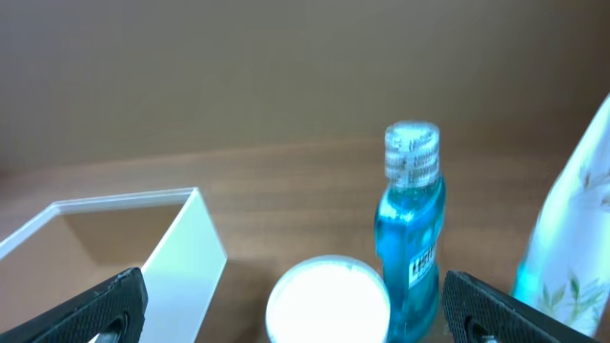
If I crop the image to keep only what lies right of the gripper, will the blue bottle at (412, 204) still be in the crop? yes
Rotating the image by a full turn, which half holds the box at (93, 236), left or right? left
